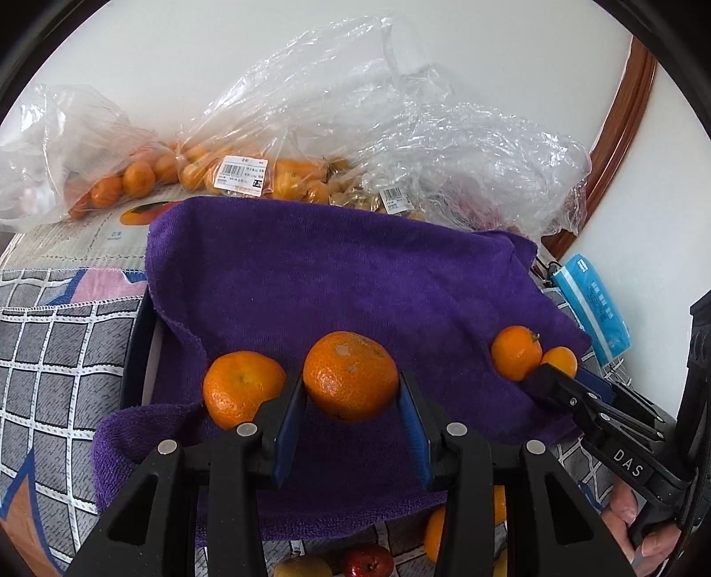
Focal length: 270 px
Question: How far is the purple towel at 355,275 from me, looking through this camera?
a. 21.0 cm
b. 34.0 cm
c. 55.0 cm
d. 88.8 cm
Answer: a. 21.0 cm

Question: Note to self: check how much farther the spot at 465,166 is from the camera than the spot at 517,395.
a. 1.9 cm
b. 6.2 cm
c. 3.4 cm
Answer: b. 6.2 cm

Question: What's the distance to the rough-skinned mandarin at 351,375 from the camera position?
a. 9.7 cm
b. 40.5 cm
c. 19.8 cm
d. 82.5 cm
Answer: a. 9.7 cm

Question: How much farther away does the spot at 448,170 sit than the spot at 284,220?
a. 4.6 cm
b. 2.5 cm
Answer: a. 4.6 cm

